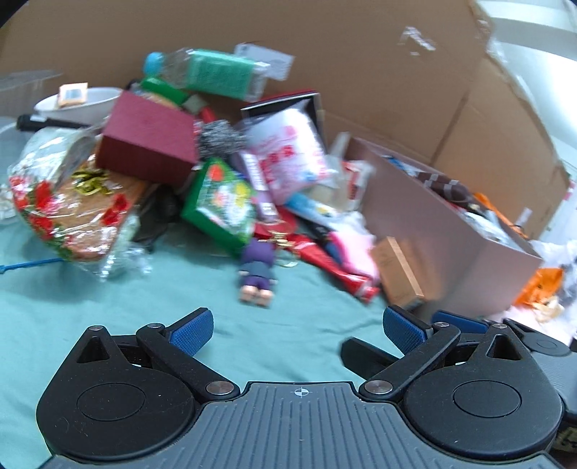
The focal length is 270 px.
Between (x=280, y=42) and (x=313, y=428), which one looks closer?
(x=313, y=428)

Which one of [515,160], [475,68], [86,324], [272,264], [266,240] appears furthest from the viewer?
[515,160]

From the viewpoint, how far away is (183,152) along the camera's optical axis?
192mm

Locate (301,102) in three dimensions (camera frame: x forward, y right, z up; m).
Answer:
(0.301, 0.003, 0.176)

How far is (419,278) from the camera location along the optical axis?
10.79 inches

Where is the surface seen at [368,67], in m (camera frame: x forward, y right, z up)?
(0.352, 0.110, 0.283)

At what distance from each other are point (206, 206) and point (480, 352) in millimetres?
198

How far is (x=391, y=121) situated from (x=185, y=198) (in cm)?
38.3

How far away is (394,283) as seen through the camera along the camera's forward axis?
26.9 centimetres

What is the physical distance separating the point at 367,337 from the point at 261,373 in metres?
0.10

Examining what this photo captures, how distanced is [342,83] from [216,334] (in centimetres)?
38.7

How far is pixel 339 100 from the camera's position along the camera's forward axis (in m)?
0.38

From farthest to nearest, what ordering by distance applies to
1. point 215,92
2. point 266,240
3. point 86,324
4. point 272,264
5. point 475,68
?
1. point 475,68
2. point 215,92
3. point 266,240
4. point 272,264
5. point 86,324

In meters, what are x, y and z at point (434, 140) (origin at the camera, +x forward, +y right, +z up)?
(0.477, 0.280, 0.215)

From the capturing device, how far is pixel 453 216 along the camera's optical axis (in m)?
0.24

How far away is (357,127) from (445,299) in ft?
1.03

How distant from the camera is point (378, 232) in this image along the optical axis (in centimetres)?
34.7

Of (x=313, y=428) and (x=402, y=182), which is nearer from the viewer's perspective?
(x=313, y=428)

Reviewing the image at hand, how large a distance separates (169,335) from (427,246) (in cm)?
26.0

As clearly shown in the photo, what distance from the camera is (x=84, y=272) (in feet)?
0.50

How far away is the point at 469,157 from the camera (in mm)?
520

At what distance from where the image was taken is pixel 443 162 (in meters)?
0.52

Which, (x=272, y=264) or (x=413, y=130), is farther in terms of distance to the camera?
(x=413, y=130)
